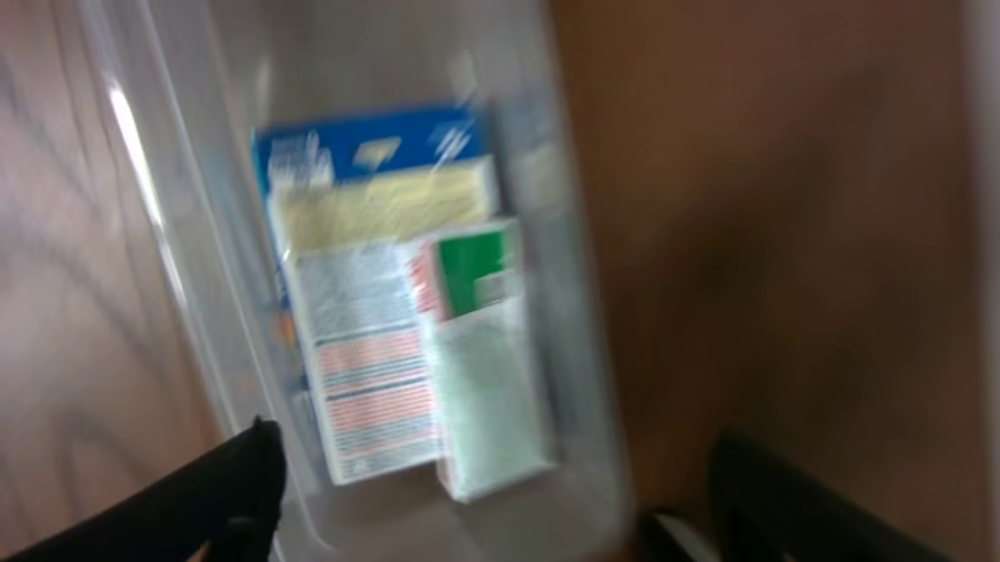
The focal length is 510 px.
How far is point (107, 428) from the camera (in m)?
0.25
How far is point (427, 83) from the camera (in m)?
0.26
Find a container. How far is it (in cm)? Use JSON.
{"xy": [221, 67], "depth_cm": 23.9}
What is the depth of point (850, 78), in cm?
30.8
